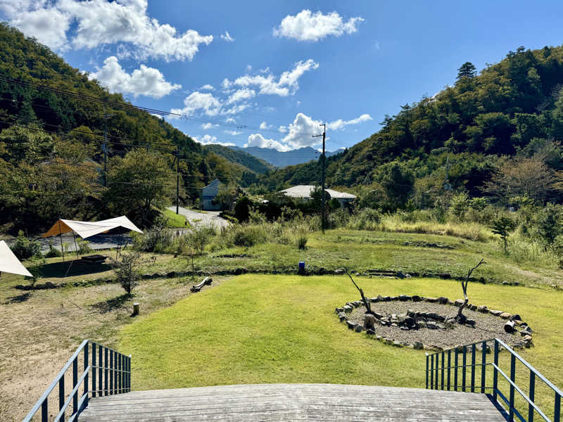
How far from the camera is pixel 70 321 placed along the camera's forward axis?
7586 mm

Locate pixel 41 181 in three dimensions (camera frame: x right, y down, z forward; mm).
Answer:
(-20047, -2495, 23594)

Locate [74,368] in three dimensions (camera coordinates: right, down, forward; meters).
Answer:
(-2.02, 1.55, 2.77)

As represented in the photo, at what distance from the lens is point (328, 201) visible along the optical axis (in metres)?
31.5

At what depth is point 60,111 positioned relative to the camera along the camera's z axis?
4691 centimetres

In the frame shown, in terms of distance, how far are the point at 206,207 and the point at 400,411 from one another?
5427 cm

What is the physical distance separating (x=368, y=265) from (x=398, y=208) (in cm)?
1691

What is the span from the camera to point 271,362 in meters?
5.55

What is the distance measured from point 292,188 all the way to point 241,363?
3925 cm

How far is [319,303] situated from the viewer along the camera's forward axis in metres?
8.80

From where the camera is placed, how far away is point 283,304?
8727 millimetres

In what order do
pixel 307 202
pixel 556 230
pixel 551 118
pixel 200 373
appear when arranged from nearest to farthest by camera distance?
pixel 200 373 < pixel 556 230 < pixel 307 202 < pixel 551 118

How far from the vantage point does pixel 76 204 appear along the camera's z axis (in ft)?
87.3

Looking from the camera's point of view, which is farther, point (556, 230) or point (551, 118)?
point (551, 118)

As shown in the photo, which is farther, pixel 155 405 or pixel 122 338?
pixel 122 338

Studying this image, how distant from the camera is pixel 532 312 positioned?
8.13 meters

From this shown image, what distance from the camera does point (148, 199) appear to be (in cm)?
2584

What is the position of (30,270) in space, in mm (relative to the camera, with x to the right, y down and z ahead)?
(-10381, 2460, 11703)

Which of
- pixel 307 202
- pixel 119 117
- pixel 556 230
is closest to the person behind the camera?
pixel 556 230

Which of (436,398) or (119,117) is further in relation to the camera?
(119,117)

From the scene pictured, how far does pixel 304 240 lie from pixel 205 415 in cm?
1374

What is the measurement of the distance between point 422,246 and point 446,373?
12.5 m

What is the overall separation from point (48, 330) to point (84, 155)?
96.4ft
